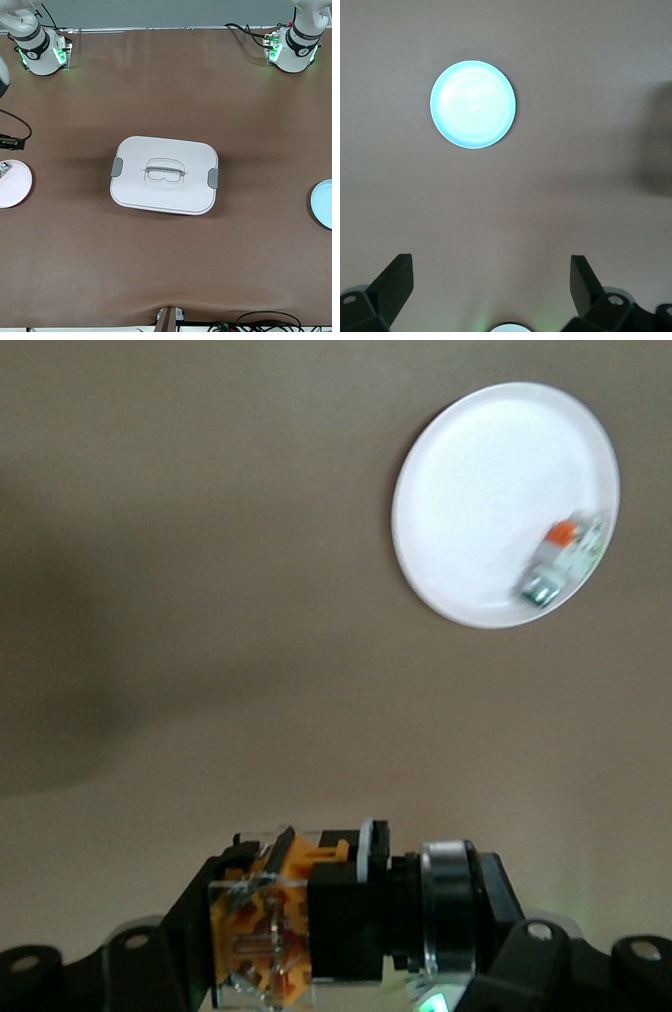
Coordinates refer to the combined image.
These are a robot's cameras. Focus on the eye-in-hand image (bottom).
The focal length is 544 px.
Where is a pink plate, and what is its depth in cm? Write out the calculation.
Position in the image: (483, 494)
Endpoints: (416, 594), (594, 416)
Apparent size = sqrt((594 - 416)^2 + (594 - 416)^2) = 252 px
True size ≈ 18.9 cm
Depth = focal length * true size / apparent size = 544 * 18.9 / 252 = 40.8 cm
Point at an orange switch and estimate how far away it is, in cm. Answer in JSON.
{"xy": [316, 922], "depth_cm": 12.1}
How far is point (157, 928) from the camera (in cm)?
11.5
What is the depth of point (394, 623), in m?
0.46
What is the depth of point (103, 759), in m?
0.46
